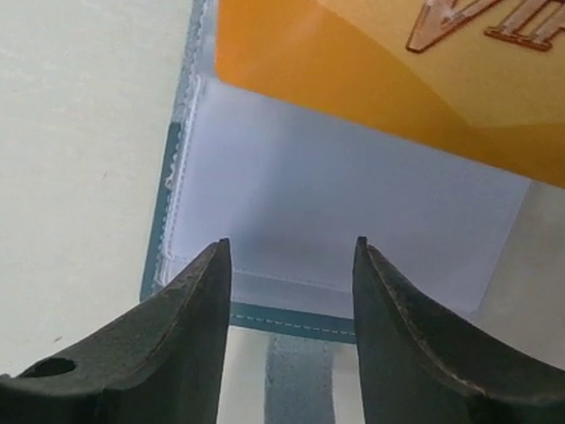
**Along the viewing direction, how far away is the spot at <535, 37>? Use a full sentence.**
The depth at the spot at <535, 37> is 8.5 centimetres.

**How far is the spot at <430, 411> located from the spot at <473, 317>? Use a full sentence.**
The distance from the spot at <430, 411> to the spot at <473, 317> is 11.9 centimetres.

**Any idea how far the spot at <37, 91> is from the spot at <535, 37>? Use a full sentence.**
The spot at <37, 91> and the spot at <535, 37> are 12.1 centimetres apart.

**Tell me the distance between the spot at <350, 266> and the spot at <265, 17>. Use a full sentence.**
The Euclidean distance from the spot at <350, 266> to the spot at <265, 17> measures 8.8 centimetres.

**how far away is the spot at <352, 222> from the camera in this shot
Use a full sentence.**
Relative to the camera, the spot at <352, 222> sits at a depth of 16.2 centimetres.

